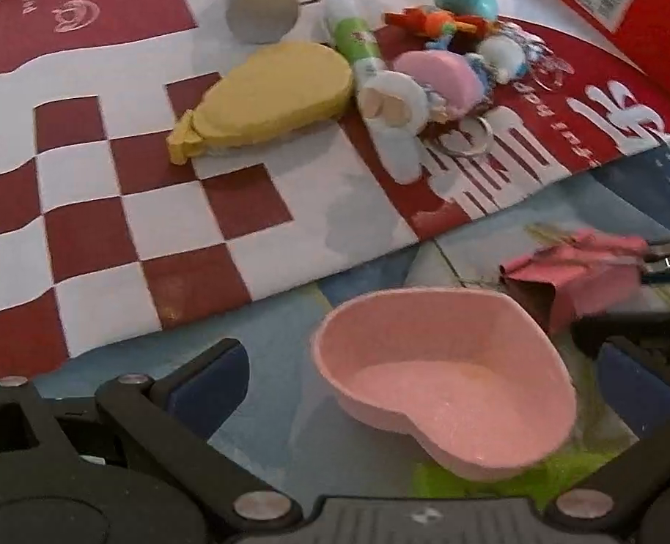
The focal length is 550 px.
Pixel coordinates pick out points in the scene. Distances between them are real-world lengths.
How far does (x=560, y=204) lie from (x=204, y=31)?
0.671 ft

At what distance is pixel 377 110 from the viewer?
20.6cm

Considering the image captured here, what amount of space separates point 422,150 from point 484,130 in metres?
0.035

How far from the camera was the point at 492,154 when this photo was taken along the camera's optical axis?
0.238 metres

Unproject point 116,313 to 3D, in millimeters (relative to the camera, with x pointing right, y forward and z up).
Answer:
(-74, 175, -15)

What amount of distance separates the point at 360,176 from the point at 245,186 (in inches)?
1.89

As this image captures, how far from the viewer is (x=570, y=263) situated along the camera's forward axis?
0.185 m

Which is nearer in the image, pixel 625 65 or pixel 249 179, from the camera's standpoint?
pixel 249 179

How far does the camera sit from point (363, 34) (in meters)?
0.253

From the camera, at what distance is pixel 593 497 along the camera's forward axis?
6.0 centimetres

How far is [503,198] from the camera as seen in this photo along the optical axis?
0.742 feet

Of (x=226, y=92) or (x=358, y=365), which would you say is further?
(x=226, y=92)

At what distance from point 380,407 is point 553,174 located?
147 mm

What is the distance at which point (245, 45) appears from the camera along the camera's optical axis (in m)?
0.268

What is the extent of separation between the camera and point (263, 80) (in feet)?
0.748

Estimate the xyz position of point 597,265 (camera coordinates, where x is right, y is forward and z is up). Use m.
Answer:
(0.093, 0.180, 0.001)

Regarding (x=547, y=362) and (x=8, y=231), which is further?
(x=8, y=231)
